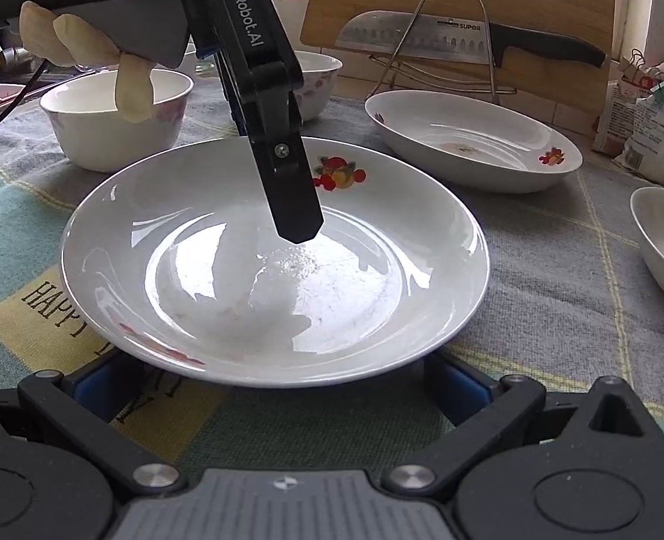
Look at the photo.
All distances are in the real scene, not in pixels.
Distance from the point at (229, 330) to the point at (474, 406)? Reply in plain English.
=> 8.4 cm or so.
The point at (237, 293) is how far from the camera? Reply in plain English.
=> Around 15.9 cm.
What is the direct line distance between the point at (196, 86) and the point at (95, 311)? Reply in plain English.
=> Around 40.4 cm.
What's the z-distance of the point at (474, 406) from the camera? Reply in plain English.
=> Depth: 10.6 cm.
How far apart are the point at (237, 293) and the point at (9, 128) in real space, point to point? Reply in plain English.
=> Around 36.3 cm, point to point.
What is the distance between the camera and the point at (196, 86)? Reply in plain English.
=> Around 44.4 cm.
